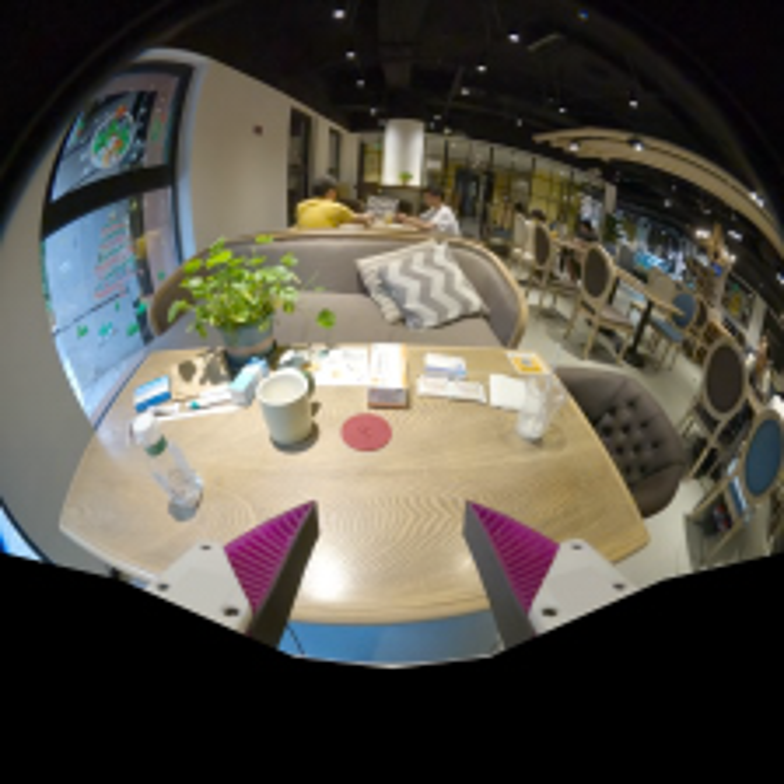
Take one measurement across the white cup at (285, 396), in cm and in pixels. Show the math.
Physical size ≈ 13.1 cm
Edges: (285, 369), (285, 446)
Apparent size = 446 - 369 = 77 px
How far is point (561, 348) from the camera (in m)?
2.42
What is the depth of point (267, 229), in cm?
260.2
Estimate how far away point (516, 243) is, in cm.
351.4
